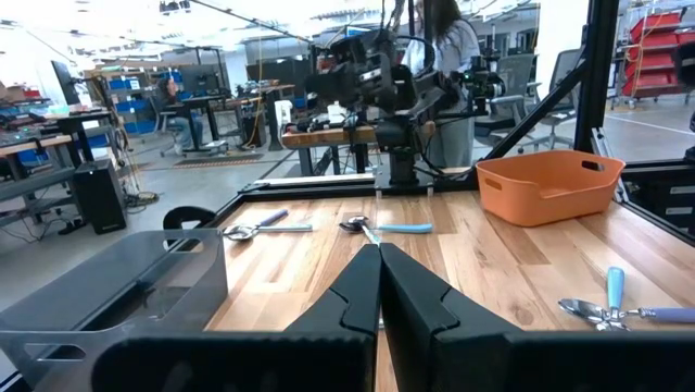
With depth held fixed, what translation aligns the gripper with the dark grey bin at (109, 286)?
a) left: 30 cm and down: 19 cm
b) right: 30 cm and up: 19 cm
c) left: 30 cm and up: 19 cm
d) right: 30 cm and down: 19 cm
a)
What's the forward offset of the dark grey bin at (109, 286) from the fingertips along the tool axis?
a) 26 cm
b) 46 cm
a)
